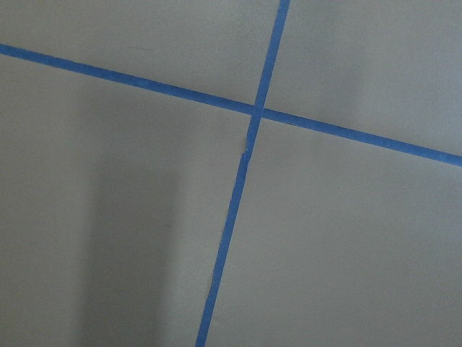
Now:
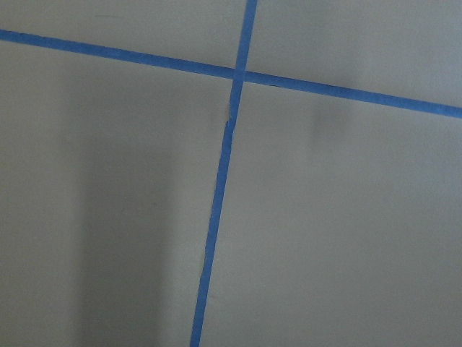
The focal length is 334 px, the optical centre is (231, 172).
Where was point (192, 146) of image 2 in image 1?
[208, 174]
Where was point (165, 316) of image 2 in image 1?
[169, 334]
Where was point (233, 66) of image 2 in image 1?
[252, 103]
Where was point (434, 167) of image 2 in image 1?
[434, 210]
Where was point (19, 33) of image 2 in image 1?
[55, 57]
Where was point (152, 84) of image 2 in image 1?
[176, 114]
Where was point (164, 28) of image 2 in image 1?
[191, 63]
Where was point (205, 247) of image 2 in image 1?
[213, 271]
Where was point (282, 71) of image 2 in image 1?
[298, 110]
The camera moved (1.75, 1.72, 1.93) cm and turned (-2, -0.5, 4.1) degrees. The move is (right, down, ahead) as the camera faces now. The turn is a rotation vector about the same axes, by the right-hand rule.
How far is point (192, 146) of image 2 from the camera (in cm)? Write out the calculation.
In image 1: (208, 174)
Lens distortion: small
With the camera's turn undone = (208, 174) rotated by (2, 0.5, -4.1) degrees = (211, 164)
Disparity in x = 211 − 192 = 19 px
Pixels from centre = 211 − 231 = -20 px
Depth = (focal length × move right − pixels from centre × move ahead) / disparity = (334 × 1.75 − (-20) × 1.93) / 19 = (584.5 − (-38.6)) / 19 = 623.1 / 19 = 32.8 cm
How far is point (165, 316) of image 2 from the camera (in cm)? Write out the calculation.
In image 1: (169, 334)
Lens distortion: small
With the camera's turn undone = (169, 334) rotated by (2, 0.5, -4.1) degrees = (184, 323)
Disparity in x = 184 − 165 = 19 px
Pixels from centre = 184 − 231 = -47 px
Depth = (focal length × move right − pixels from centre × move ahead) / disparity = (334 × 1.75 − (-47) × 1.93) / 19 = (584.5 − (-90.71)) / 19 = 675.21 / 19 = 35.5 cm
